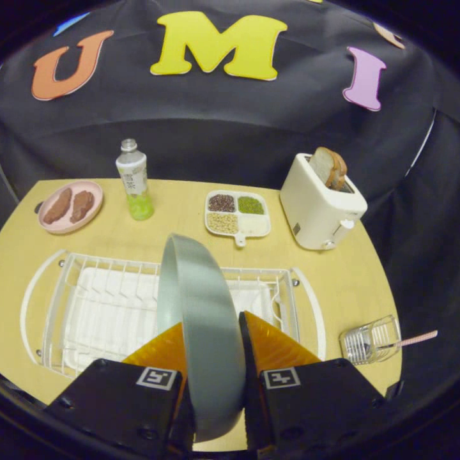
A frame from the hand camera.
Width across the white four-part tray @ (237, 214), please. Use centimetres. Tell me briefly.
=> Maybe 17.0cm.
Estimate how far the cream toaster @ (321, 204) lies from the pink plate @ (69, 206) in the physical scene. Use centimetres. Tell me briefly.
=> Best guess: 64.8cm.
